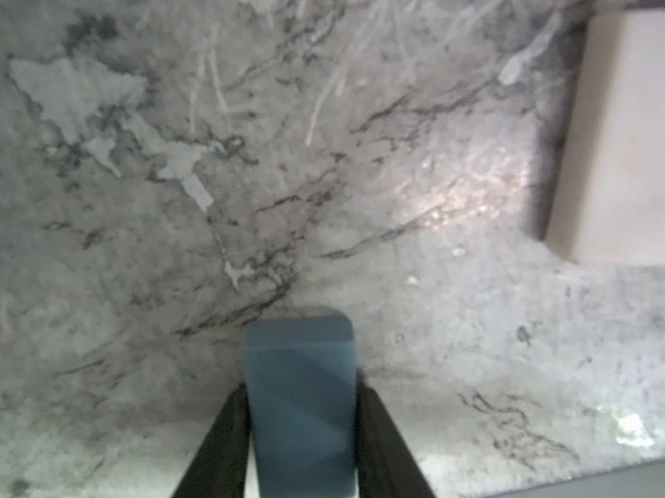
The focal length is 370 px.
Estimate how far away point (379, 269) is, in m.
0.085
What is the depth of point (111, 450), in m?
0.099
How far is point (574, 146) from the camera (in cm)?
7.3
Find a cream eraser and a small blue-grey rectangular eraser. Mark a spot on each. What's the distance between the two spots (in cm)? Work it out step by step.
Cream eraser: pixel (664, 65), depth ≈ 6.4 cm
Small blue-grey rectangular eraser: pixel (298, 351), depth ≈ 8.0 cm
Gap in the image plane ≈ 8.2 cm
Depth gap = 8.0 - 6.4 = 1.6 cm
Distance = √(gap in the image plane² + depth gap²) = √(8.2² + 1.6²) = 8.4 cm
